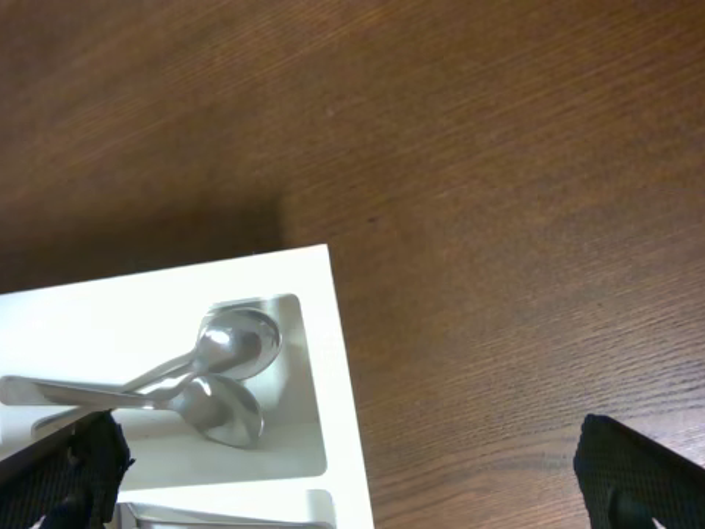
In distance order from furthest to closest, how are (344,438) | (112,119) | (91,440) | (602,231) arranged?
(112,119) → (602,231) → (344,438) → (91,440)

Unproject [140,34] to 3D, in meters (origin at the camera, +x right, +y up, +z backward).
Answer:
(-0.131, 0.142, -0.290)

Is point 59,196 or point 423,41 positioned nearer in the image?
point 423,41

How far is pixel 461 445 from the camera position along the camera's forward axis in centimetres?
27.8

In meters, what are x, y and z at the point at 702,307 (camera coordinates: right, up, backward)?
(0.190, -0.023, -0.258)

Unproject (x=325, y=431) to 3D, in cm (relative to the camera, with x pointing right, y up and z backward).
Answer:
(-1.3, -8.2, -23.4)

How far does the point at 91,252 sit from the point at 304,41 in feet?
0.61

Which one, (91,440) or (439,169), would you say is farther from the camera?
(439,169)

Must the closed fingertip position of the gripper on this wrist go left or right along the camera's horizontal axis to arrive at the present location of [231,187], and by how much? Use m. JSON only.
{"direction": "left", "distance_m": 0.072}

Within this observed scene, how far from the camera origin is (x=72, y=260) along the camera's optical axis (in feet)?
0.99

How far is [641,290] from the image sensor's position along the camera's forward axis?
0.859 feet

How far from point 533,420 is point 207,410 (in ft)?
0.62

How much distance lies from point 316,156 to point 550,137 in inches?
5.18

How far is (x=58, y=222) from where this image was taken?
30.2 centimetres

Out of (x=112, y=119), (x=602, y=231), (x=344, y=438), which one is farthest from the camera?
(x=112, y=119)

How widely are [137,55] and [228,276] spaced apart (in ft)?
0.54

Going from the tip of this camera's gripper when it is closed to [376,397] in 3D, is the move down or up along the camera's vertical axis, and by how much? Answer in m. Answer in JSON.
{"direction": "down", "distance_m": 0.044}

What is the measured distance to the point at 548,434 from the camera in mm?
272

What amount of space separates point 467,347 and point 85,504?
0.732ft

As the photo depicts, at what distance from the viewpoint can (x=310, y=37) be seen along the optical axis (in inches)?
10.91

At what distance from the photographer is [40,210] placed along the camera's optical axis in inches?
11.95

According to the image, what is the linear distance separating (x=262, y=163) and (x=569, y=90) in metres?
0.18

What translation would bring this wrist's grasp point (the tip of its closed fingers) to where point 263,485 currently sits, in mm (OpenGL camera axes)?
(-44, -79, -148)

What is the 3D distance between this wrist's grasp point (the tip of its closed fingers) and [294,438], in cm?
18.5

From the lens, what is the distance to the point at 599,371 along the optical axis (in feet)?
0.87

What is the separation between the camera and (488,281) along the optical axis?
0.891ft

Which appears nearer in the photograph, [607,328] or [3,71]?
[607,328]
